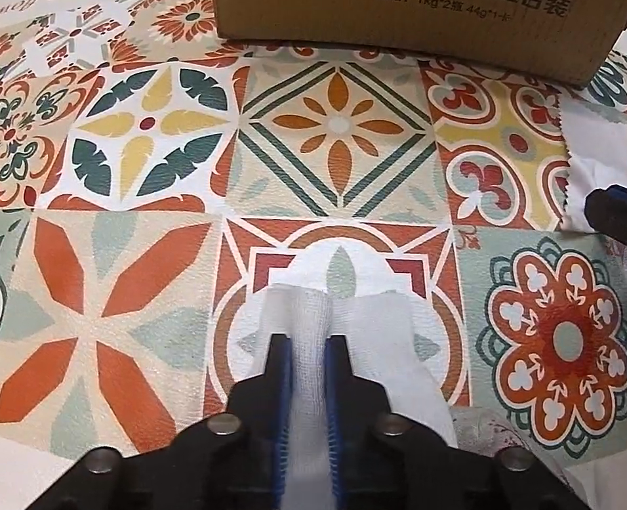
Guess how far the point at (467, 31) is from the lens. (in cm)
approximately 17.7 cm
Compute the depth of the point at (545, 86) in camera coordinates. (in cm)
approximately 19.9 cm
What's the camera's distance to the point at (61, 49) (cm)?
approximately 20.4 cm
Using depth, how far is the point at (545, 86) from the point at (519, 11) (cm)?
approximately 5.7 cm
The point at (33, 476) is less than 4 cm from camera, true? True or false?
false
